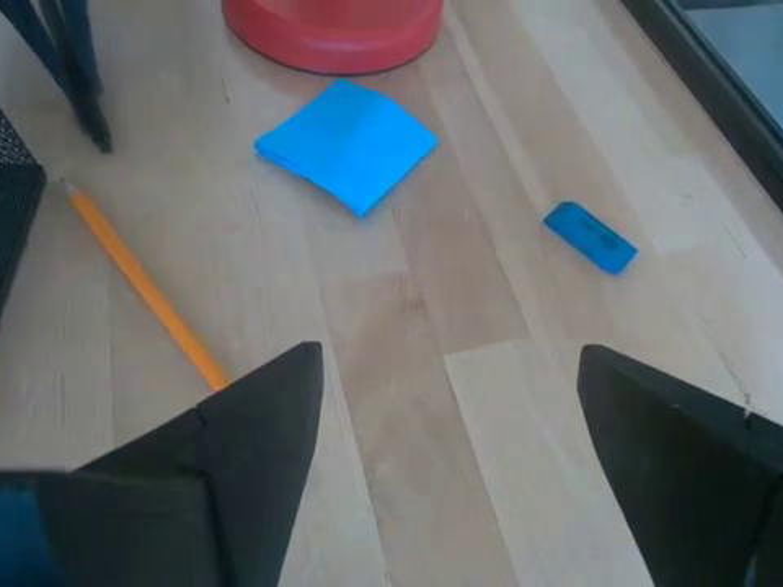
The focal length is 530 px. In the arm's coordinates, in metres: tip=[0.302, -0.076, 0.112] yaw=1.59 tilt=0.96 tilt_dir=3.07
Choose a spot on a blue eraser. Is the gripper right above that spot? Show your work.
Blue eraser: pixel (591, 237)
Going straight down, the gripper lands at: (387, 512)
Gap right in the picture ≈ 0.107 m
Gap up in the picture ≈ 0.142 m
Picture right, in the arm's axes = (cos(yaw), sin(yaw)) = (cos(1.59), sin(1.59)) = (-0.019, 1.000)
Picture up, in the arm's axes = (-sin(yaw), cos(yaw)) = (-1.000, -0.019)
Move = gap right × picture right + gap up × picture up = 0.107 × (-0.019, 1.000) + 0.142 × (-1.000, -0.019) = (-0.144, 0.104) m
Target = tip + move = (0.302, -0.076) + (-0.144, 0.104) = (0.158, 0.028) m
Distance to move = √((-0.144)² + 0.104²) = 0.178 m
Lined up (within 0.02 m)? 0.178 ≥ 0.02, so no
